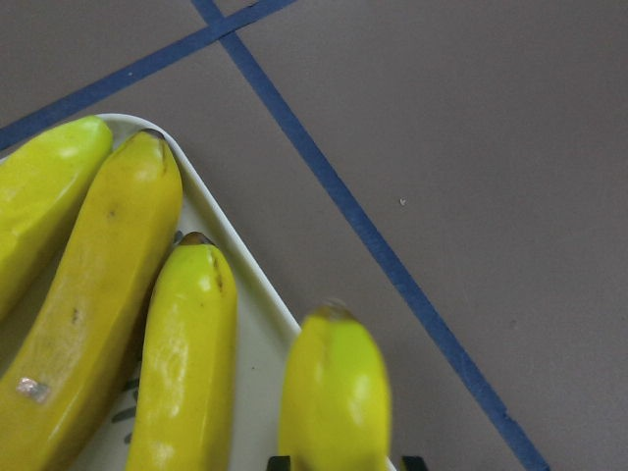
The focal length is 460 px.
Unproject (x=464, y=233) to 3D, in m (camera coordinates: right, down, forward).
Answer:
(0.078, -0.003, 0.237)

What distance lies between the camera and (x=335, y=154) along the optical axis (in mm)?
237

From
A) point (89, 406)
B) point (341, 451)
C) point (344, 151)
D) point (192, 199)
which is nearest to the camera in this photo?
point (341, 451)

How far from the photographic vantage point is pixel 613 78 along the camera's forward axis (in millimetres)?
271

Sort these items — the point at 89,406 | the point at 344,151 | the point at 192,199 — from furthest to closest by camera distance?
1. the point at 344,151
2. the point at 192,199
3. the point at 89,406

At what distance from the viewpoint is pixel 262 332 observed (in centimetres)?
21.2

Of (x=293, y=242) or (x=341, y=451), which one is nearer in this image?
(x=341, y=451)

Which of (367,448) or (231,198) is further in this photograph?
(231,198)

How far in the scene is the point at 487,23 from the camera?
0.267 m

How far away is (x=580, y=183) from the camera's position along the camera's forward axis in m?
0.252

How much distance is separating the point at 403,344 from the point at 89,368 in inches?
5.37

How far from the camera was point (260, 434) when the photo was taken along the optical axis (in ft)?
0.664

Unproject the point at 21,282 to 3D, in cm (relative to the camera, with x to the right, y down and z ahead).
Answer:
(-11.9, 1.8, 18.4)

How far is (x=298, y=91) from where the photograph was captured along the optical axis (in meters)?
0.242

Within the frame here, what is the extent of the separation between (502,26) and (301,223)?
171 millimetres

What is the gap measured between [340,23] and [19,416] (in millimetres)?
238

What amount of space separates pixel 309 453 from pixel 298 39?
206 millimetres

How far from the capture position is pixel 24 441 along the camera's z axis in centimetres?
16.1

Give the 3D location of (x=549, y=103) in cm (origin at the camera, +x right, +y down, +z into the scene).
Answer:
(13.5, -7.7, 26.1)

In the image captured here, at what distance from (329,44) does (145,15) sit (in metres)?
0.098

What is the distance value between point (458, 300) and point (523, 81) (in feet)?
0.441

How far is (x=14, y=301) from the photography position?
0.617 feet

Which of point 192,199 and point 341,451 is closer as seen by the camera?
point 341,451
